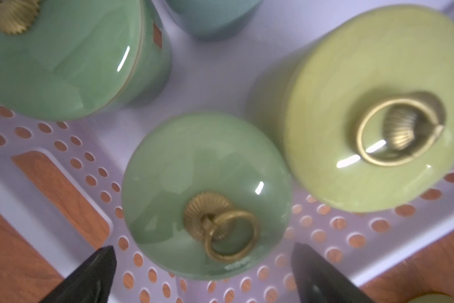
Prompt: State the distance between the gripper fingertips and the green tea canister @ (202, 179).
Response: Around 37 mm, I'd say.

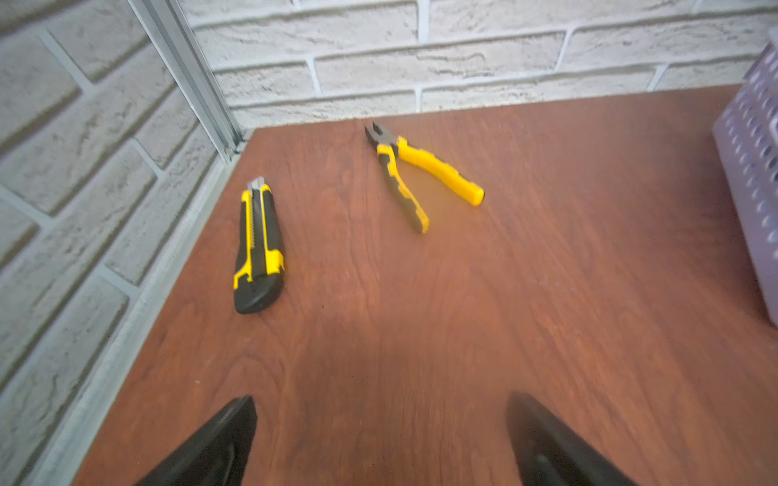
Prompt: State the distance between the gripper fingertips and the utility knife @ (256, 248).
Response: Around 186 mm, I'd say.

